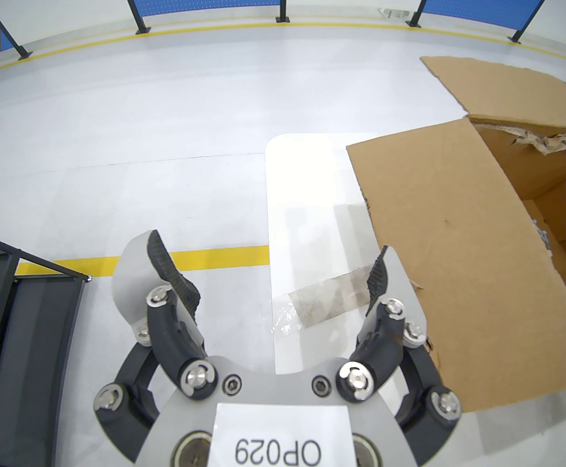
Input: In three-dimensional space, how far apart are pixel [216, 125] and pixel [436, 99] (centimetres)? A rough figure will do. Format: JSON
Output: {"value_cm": 161}
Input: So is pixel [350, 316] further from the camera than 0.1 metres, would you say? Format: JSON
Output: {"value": true}
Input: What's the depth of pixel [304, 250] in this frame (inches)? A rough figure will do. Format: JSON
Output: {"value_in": 12}
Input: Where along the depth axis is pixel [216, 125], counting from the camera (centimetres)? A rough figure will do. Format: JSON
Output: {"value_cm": 134}
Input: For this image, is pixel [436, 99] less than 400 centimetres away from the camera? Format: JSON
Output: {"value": true}
